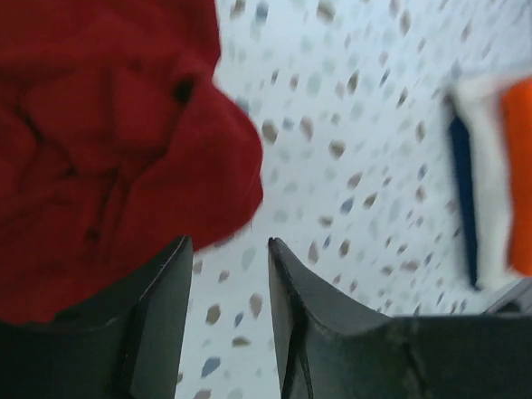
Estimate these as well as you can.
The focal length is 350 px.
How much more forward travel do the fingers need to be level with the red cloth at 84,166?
about 6.4cm
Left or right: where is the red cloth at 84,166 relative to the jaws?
left
